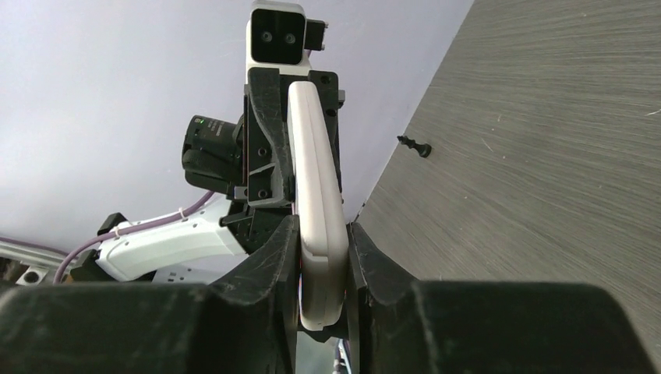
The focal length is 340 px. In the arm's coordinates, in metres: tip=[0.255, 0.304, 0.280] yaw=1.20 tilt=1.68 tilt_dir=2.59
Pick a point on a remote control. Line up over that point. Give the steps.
Remote control: at (318, 226)
Going straight down, the gripper lands: right of the picture
Gap right in the picture: about 0.019 m, after correcting for the viewing angle (in raw pixels, the point is left of the landing spot)
Gap up in the picture: about -0.022 m
Picture right, in the arm's axes = (cos(yaw), sin(yaw)) = (cos(1.20), sin(1.20)) = (0.362, 0.932)
Picture up, in the arm's axes = (-sin(yaw), cos(yaw)) = (-0.932, 0.362)
Move = gap right * picture right + gap up * picture up = 0.019 * (0.362, 0.932) + (-0.022) * (-0.932, 0.362) = (0.027, 0.010) m
Goal = tip + move = (0.255, 0.304) + (0.027, 0.010) = (0.282, 0.314) m
Length of the move = sqrt(0.027^2 + 0.010^2) = 0.029 m
Already lined up (within 0.02 m)? 0.029 >= 0.02, so no
